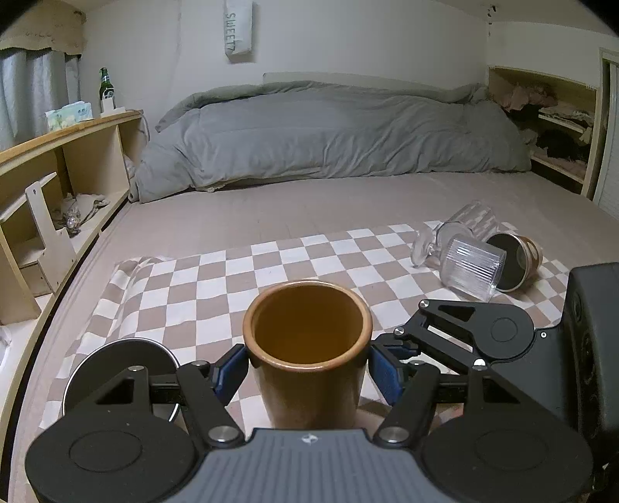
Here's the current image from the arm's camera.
Point column 247, row 68 — depth? In mm, please.
1020 mm from the camera.
Camera-to-point column 406, row 49 range? In mm, please.
The camera is 1098 mm from point column 406, row 49.
What's the z-distance of point column 139, row 472 from the camera? In mm, please.
Estimated at 43 mm.
is point column 488, row 184 behind point column 453, row 381 depth-wise
Return a boolean.
true
Figure out whether point column 217, row 295 or point column 336, row 222 is nearer the camera.
Looks like point column 217, row 295.
Distance from point column 217, row 295 to point column 453, row 381? In mm, please.
Approximately 317 mm.
Could you work out the distance between point column 488, row 184 and point column 247, row 68? In mm, please.
Roughly 1167 mm in a straight line.
